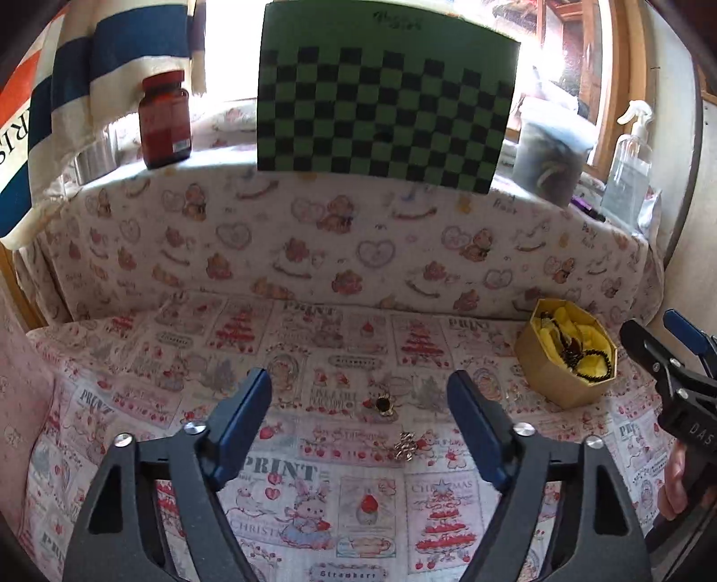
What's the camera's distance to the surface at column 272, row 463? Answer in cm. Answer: Its depth is about 14.8 cm.
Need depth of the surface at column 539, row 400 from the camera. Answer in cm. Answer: It's 20.6 cm away.
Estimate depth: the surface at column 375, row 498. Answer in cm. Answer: 14.0 cm.
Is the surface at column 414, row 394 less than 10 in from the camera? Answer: yes
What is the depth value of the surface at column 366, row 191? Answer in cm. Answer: I'd say 21.0 cm.
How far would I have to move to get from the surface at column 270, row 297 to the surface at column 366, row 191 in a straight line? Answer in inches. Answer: It comes to 5.9 in.
